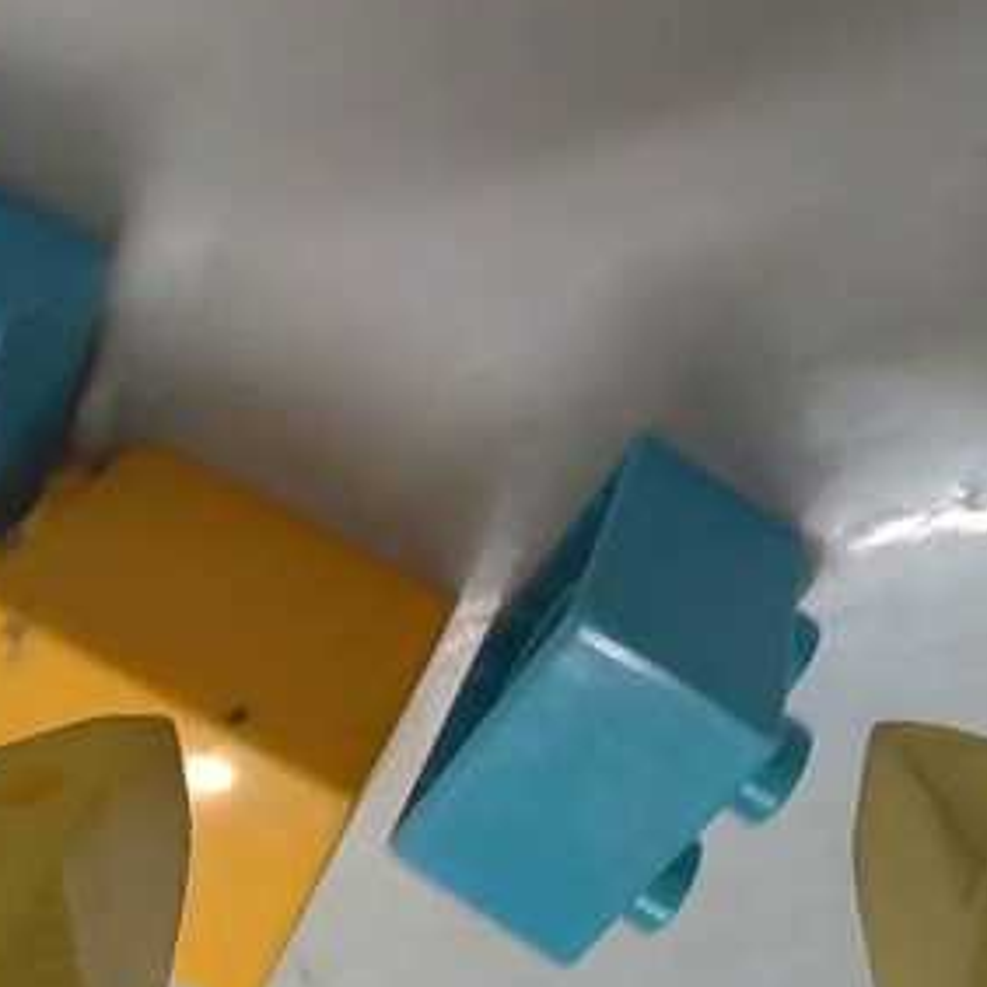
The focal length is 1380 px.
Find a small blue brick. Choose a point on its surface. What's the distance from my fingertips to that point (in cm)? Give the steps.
Where the fingertips would meet: pixel (524, 789), depth ≈ 9.4 cm
Small blue brick: pixel (617, 691), depth ≈ 10.5 cm
Ahead = object depth - fingertip depth = 10.5 - 9.4 = 1.1 cm
Right of the fingertips ≈ 0.7 cm
Down from the fingertips ≈ -0.4 cm
Straight-line distance = √(ahead² + right² + down²) = √(1.1² + 0.7² + (-0.4)²) = 1.4 cm
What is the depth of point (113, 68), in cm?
13.3
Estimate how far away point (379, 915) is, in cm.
16.2
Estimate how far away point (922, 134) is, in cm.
11.6
